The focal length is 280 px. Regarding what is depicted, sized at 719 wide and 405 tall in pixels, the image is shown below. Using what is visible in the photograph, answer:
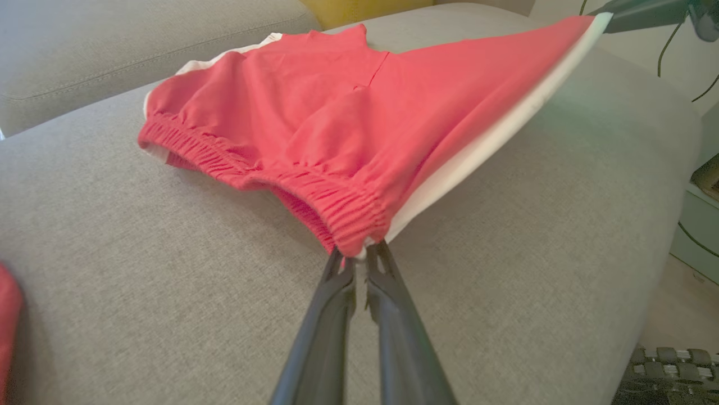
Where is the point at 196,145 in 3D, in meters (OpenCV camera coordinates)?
(-0.095, -0.040, 0.158)

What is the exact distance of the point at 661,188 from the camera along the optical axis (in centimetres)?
26.2

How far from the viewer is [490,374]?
149mm

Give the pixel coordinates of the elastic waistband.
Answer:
(253, 174)

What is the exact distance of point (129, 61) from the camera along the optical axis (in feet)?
1.266

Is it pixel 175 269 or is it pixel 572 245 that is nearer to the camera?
pixel 175 269

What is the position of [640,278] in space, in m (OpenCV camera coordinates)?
(0.218, 0.050, 0.203)

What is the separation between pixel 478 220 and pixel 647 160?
0.806 feet

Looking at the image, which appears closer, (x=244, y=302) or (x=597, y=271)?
(x=244, y=302)

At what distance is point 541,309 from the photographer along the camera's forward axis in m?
0.173

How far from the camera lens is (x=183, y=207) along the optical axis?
0.180 m

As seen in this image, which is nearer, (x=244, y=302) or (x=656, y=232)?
(x=244, y=302)

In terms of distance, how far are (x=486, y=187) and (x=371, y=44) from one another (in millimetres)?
259

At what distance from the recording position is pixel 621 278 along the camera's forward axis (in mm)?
199

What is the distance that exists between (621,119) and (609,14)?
14.6 cm

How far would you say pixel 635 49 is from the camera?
631 millimetres

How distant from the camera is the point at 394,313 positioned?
0.071 m

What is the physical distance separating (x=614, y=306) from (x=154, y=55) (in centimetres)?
62.1
